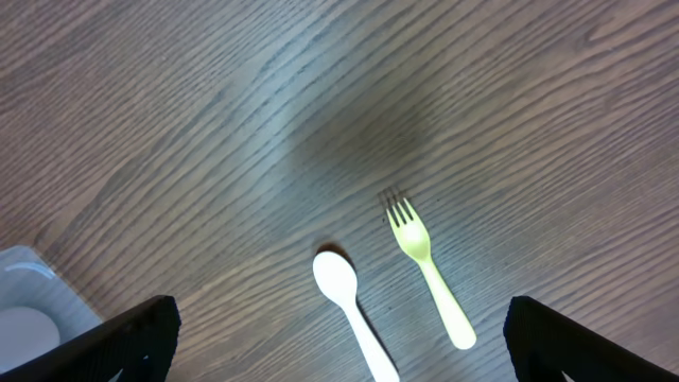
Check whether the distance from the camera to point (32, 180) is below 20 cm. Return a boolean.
False
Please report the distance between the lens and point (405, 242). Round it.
Roughly 28 cm
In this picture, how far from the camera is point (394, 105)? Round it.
Roughly 26 cm
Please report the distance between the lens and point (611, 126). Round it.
Roughly 26 cm
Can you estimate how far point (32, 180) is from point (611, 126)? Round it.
Roughly 46 cm
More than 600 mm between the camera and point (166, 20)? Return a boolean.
False
